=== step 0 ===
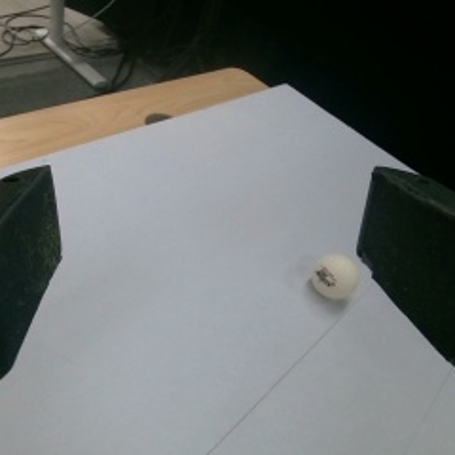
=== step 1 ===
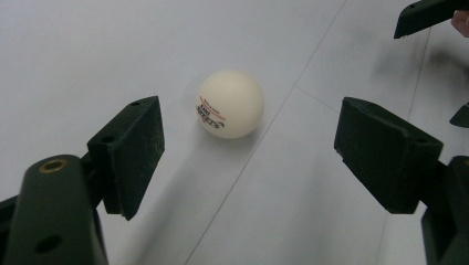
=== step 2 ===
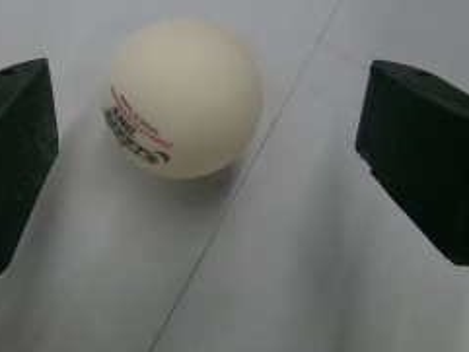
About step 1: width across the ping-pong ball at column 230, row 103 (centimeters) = 3.7
